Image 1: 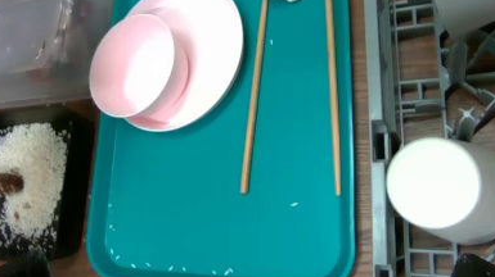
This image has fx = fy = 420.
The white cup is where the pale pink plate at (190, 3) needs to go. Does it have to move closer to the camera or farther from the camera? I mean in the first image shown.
closer
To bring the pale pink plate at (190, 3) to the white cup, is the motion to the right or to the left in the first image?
right
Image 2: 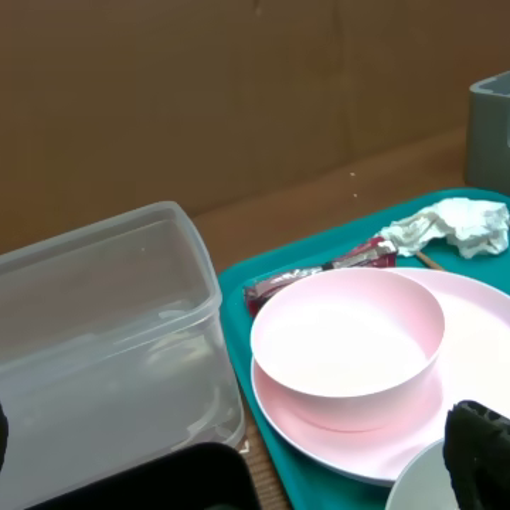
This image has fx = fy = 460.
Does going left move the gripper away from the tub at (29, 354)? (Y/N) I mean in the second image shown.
N
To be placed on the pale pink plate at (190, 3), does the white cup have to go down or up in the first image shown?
up
